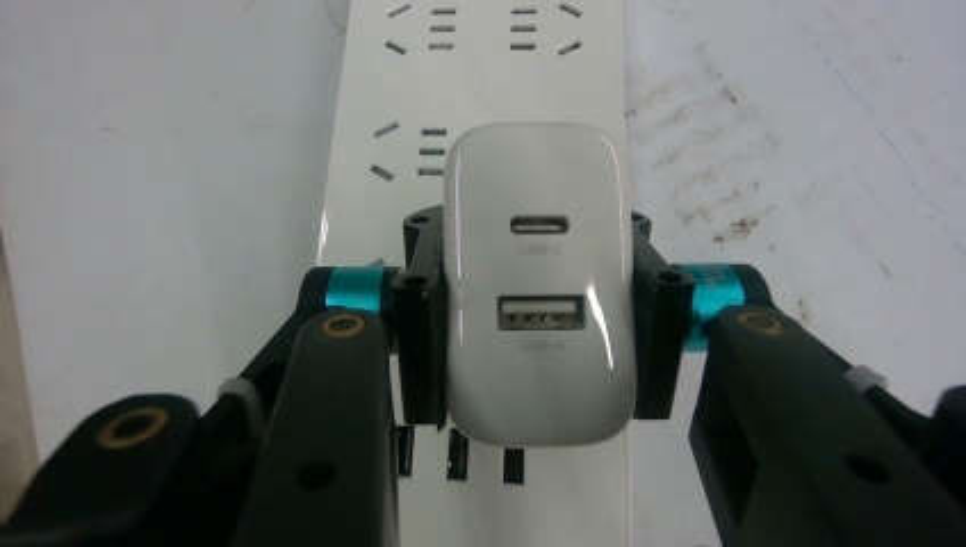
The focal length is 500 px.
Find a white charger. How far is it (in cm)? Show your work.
Position in the image: (541, 283)
Edges: (536, 123), (542, 444)
Span in the image = sqrt((542 - 536)^2 + (444 - 123)^2) = 321 px
True span: about 6.1 cm
Distance = focal length * true span / span in the image = 500 * 6.1 / 321 = 9.5 cm
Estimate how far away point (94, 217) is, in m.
0.179
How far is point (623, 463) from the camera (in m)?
0.123
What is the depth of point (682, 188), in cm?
16.9
